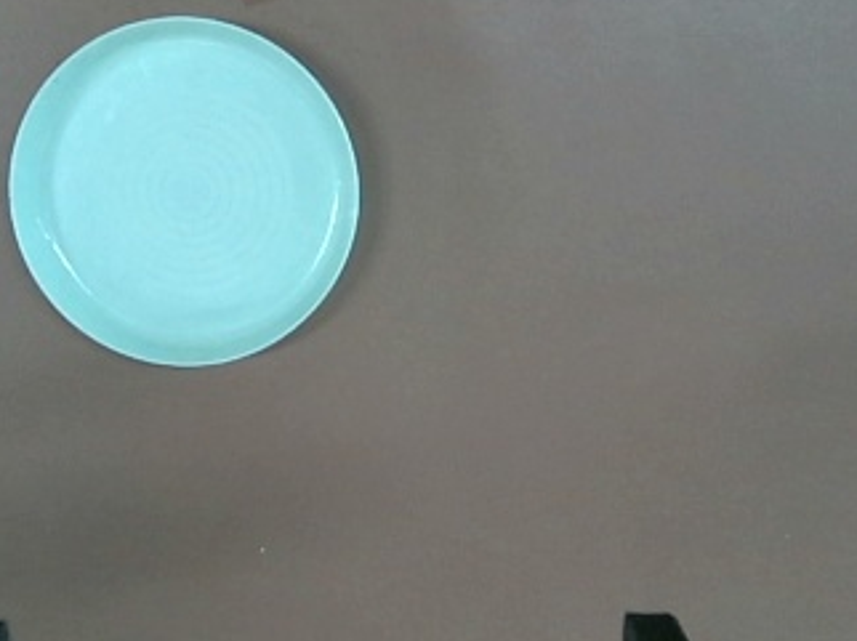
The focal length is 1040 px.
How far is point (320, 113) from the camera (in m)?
0.550
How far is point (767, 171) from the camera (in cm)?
55.5
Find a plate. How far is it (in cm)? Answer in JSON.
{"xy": [182, 171], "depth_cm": 55.7}
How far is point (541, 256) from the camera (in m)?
0.563
